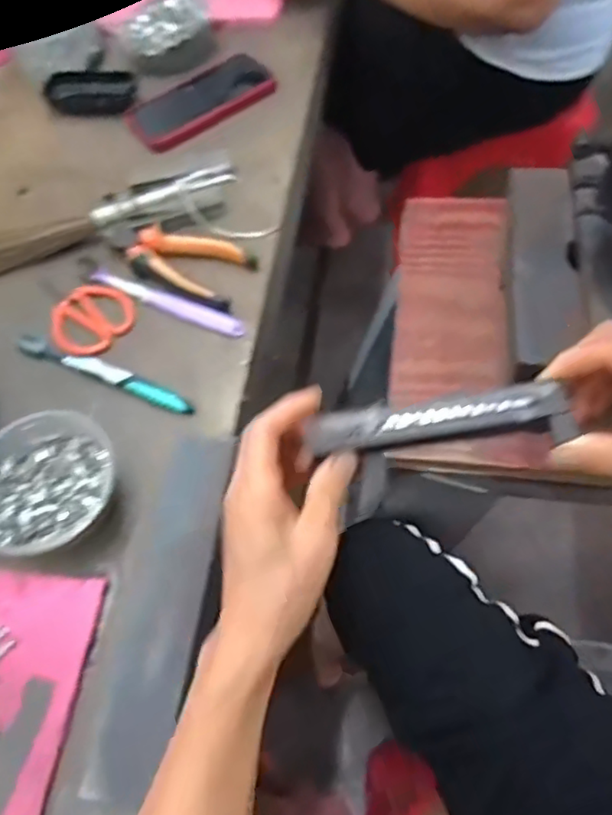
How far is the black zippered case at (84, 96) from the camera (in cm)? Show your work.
Edges: (42, 92), (137, 92)
True span parallel to the image plane ~ 11.0 cm
Span in pixels = 137 - 42 = 95 px
Focal length ~ 610 px
Depth = focal length * true span / span in pixels = 610 * 11.0 / 95 = 70.6 cm
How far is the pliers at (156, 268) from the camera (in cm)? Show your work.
Edges: (108, 238), (257, 268)
True span parallel to the image plane ~ 14.1 cm
Span in pixels = sqrt((257 - 108)**2 + (268 - 238)**2) = 152 px
Depth = focal length * true span / span in pixels = 610 * 14.1 / 152 = 56.6 cm
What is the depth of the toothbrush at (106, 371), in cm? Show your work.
Edges: (19, 339), (194, 410)
True span parallel to the image plane ~ 16.1 cm
Span in pixels = sqrt((194 - 19)**2 + (410 - 339)**2) = 189 px
Depth = focal length * true span / span in pixels = 610 * 16.1 / 189 = 52.0 cm
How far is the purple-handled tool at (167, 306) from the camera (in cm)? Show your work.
Edges: (90, 275), (244, 331)
True span parallel to the image plane ~ 14.9 cm
Span in pixels = sqrt((244 - 90)**2 + (331 - 275)**2) = 164 px
Depth = focal length * true span / span in pixels = 610 * 14.9 / 164 = 55.4 cm
